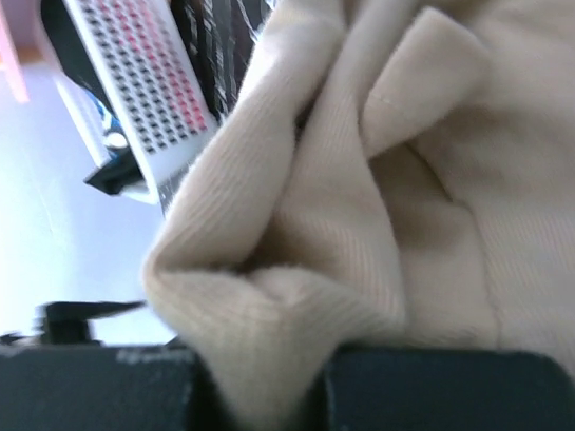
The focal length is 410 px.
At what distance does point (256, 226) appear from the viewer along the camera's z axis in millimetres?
78

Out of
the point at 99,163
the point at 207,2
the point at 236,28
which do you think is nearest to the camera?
the point at 236,28

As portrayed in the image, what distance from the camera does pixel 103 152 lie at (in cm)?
66.1

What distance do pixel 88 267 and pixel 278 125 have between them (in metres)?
0.884

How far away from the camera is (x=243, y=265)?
0.262ft

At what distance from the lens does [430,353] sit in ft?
0.112

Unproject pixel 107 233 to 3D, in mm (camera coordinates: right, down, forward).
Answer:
(-378, 38, 852)

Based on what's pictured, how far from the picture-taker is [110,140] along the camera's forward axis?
599 millimetres

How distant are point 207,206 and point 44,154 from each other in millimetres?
803

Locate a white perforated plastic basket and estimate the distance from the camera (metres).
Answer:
(135,75), 0.390 metres

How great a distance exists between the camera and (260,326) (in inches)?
2.30

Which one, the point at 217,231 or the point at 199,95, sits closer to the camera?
the point at 217,231

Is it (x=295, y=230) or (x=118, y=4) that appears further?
(x=118, y=4)

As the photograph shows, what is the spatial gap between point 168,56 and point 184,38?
7.4 centimetres

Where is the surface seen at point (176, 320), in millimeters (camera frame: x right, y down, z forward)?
(-17, 17, 64)

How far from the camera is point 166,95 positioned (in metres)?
0.416

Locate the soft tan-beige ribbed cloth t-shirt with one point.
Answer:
(387,179)

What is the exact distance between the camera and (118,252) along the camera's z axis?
879mm
